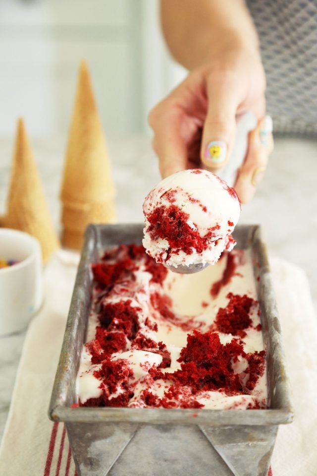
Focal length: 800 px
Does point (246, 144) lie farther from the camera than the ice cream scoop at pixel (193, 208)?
yes
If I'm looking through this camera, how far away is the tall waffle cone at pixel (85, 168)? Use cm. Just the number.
59.5
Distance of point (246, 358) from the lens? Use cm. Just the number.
42.5
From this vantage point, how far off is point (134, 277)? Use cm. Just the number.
49.5
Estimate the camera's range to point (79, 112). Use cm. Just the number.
59.4
